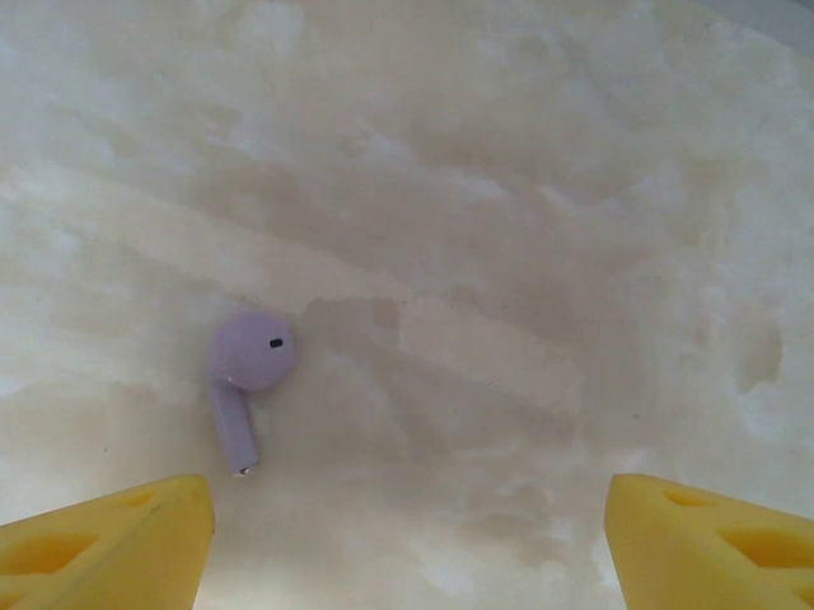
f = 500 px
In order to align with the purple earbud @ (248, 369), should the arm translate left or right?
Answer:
left
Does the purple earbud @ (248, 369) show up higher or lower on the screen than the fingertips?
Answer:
higher
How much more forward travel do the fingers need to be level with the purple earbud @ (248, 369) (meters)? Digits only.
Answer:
0.022
